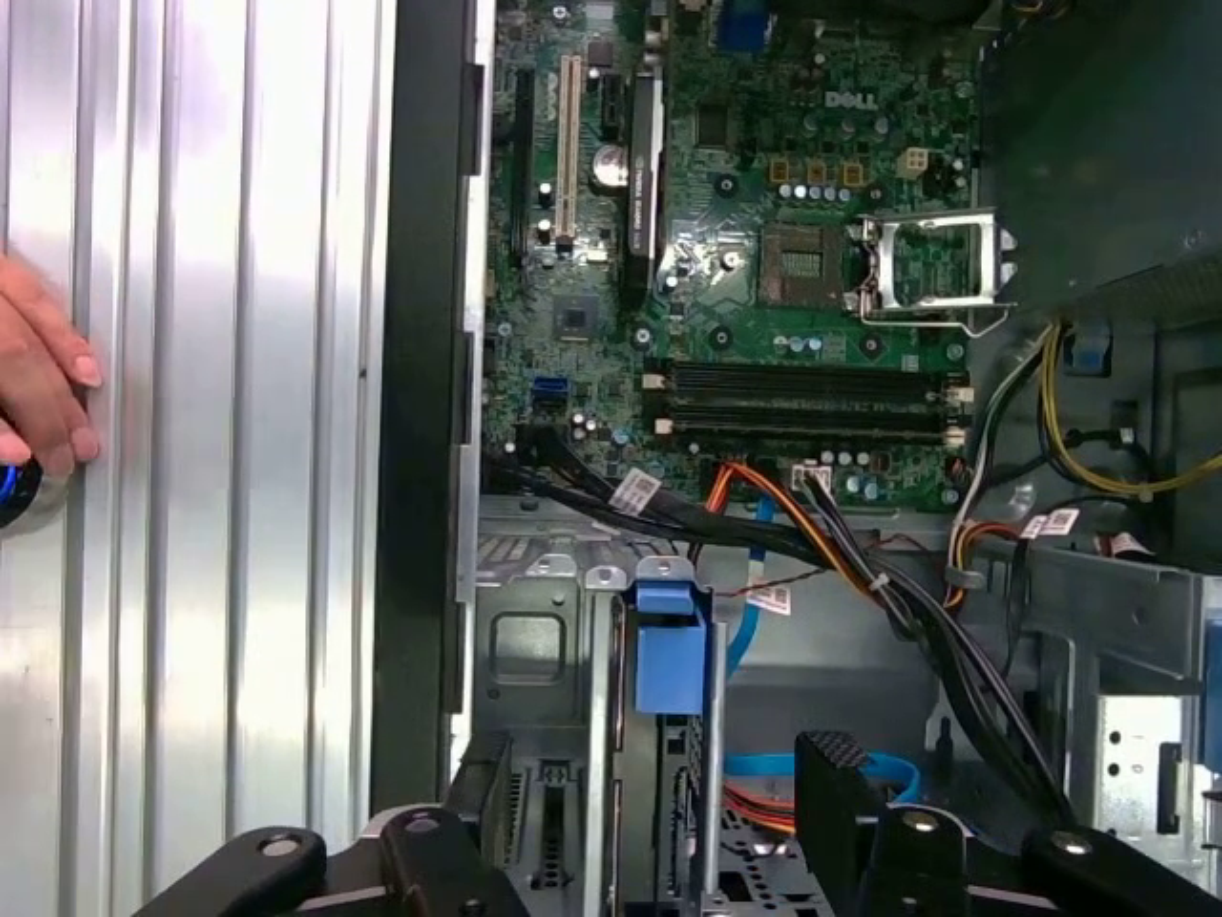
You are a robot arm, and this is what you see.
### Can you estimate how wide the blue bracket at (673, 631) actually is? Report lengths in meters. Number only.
0.020

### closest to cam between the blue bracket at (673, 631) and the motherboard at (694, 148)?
blue bracket

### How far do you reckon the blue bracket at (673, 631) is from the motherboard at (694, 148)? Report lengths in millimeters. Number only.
251

